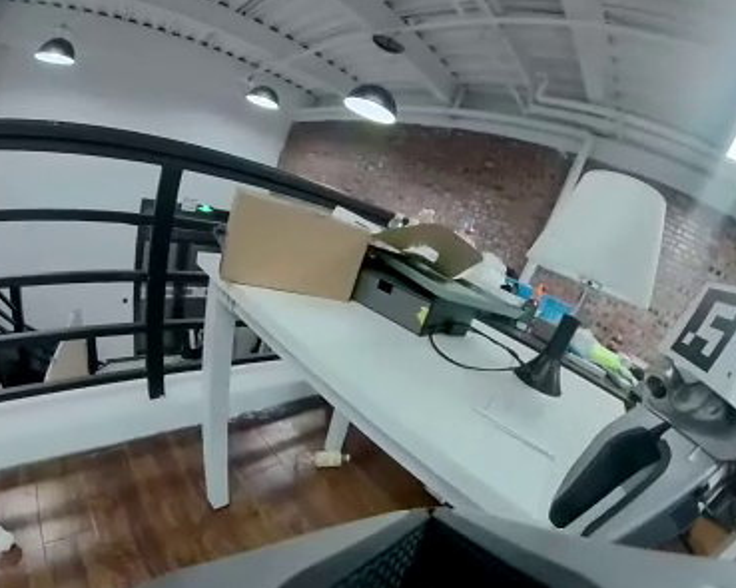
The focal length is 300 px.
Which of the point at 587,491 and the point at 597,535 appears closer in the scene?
the point at 597,535

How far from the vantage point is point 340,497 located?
0.933 meters

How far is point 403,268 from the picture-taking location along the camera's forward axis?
548 millimetres

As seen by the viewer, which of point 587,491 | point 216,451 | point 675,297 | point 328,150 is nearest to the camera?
point 587,491

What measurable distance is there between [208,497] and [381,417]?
883mm

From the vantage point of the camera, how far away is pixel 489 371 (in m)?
0.443

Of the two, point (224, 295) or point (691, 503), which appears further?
point (224, 295)

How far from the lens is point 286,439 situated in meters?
1.166

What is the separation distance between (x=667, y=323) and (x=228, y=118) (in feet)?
23.377

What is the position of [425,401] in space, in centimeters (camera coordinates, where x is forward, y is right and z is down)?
(29.8, 5.9, 11.2)

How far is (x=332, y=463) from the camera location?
1.065m

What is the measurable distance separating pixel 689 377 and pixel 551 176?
3425 millimetres

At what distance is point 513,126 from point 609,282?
140.60 inches

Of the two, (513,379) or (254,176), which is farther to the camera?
(254,176)

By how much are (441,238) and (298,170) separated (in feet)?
19.890

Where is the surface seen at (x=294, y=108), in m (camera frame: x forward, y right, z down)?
(5.946, -1.548, -3.767)

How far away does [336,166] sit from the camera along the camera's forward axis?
514.7cm

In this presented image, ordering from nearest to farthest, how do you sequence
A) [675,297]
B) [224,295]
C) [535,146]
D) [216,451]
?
[224,295], [216,451], [675,297], [535,146]

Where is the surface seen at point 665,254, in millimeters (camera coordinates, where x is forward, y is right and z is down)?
(1999, 2627, -529)

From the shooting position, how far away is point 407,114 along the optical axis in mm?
4140

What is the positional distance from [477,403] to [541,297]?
84.4 cm

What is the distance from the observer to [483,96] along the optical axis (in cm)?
344.7

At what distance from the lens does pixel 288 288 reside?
510mm
